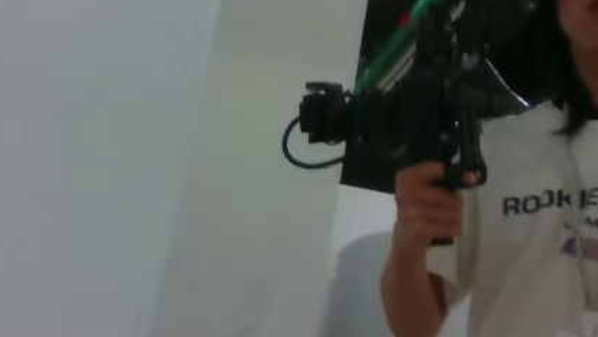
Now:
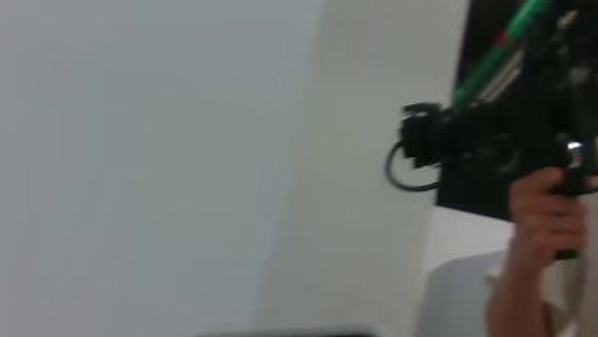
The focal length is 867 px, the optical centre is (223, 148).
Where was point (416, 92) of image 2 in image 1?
[321, 75]
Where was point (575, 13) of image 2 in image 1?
[465, 4]
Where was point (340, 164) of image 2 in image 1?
[249, 148]
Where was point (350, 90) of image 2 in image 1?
[257, 74]
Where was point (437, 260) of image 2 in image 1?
[346, 239]
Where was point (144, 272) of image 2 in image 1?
[45, 260]
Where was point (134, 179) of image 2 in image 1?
[33, 167]
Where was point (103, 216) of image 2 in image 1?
[1, 205]
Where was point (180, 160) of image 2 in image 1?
[80, 147]
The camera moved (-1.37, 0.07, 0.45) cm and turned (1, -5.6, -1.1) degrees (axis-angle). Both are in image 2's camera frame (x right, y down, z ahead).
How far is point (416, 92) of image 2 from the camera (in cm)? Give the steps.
In image 1: (321, 75)
Lens distortion: small
With the camera's turn undone = (321, 75) rotated by (-1, 5.6, 1.1) degrees = (409, 92)
Shift in x = 409 − 416 = -7 px, too small to triangulate
Depth by eye ≈ 209.2 cm
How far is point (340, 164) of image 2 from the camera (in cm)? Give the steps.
In image 1: (249, 148)
Lens distortion: small
With the camera's turn undone = (249, 148) rotated by (-1, 5.6, 1.1) degrees = (334, 165)
Shift in x = 334 − 340 = -6 px, too small to triangulate
Depth by eye ≈ 201.1 cm
